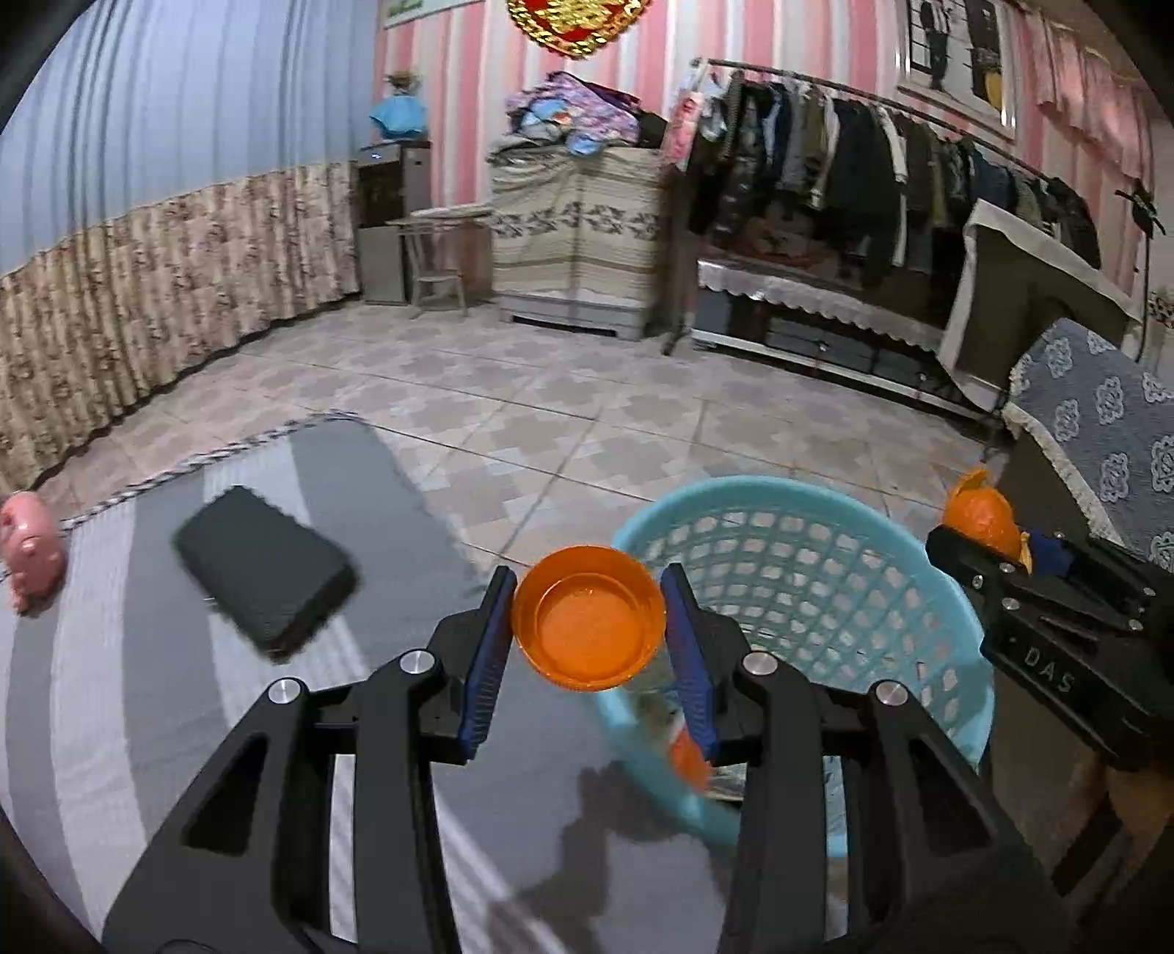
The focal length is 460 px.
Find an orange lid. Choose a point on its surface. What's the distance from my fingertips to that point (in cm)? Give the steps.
Where the fingertips would meet: at (585, 585), depth ≈ 13.1 cm
Orange lid: at (588, 618), depth ≈ 11.4 cm
Forward = object depth − fingertip depth = 11.4 − 13.1 = -1.7 cm
Right of the fingertips ≈ 0.1 cm
Down from the fingertips ≈ 0.5 cm
Distance = √(forward² + right² + down²) = √((-1.7)² + 0.1² + 0.5²) = 1.8 cm
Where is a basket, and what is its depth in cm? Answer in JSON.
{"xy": [910, 557], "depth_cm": 24.9}
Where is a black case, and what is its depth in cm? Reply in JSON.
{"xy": [261, 569], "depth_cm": 21.1}
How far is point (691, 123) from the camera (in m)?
1.319
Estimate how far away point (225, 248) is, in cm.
158.1
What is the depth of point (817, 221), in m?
1.601
